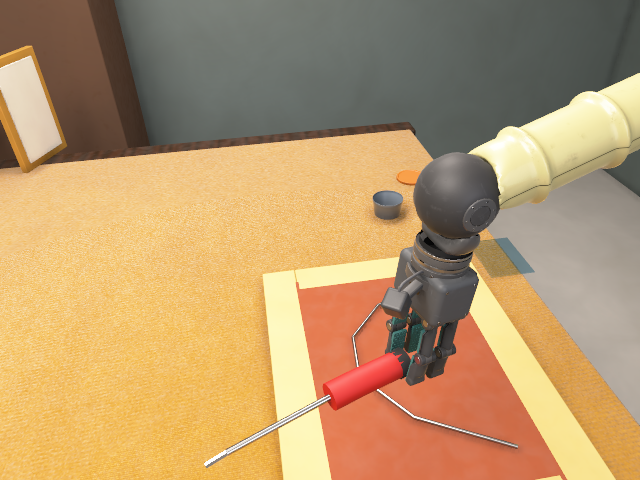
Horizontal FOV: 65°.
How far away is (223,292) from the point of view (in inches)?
50.61

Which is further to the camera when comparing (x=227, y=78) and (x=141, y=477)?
(x=227, y=78)

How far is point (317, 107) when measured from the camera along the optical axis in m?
2.942

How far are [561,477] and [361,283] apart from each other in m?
0.594

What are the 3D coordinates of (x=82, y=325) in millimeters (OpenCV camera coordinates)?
(-572, 206, 1204)

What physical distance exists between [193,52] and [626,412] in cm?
249.9

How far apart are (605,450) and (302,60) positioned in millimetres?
2402

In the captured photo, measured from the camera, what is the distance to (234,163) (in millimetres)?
1885

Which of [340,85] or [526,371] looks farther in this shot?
[340,85]

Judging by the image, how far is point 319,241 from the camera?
4.774 ft

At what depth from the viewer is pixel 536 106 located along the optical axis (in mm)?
3164

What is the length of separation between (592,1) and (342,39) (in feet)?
4.755

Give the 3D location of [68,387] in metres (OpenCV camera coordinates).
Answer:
(-0.530, 0.311, 1.054)

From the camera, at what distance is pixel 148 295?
4.217 ft

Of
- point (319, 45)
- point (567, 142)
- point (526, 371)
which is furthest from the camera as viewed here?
point (319, 45)

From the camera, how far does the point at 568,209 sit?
9.596ft

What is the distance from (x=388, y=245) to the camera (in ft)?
4.685

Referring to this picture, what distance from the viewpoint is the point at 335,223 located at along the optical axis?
5.018 feet

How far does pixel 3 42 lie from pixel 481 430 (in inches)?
89.54

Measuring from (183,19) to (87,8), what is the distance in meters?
0.616

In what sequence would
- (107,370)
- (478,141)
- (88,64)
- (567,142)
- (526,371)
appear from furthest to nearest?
(478,141) → (88,64) → (107,370) → (526,371) → (567,142)

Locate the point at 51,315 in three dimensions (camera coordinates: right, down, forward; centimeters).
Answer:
(-66.3, 18.7, 123.6)

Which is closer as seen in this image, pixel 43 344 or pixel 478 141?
pixel 43 344
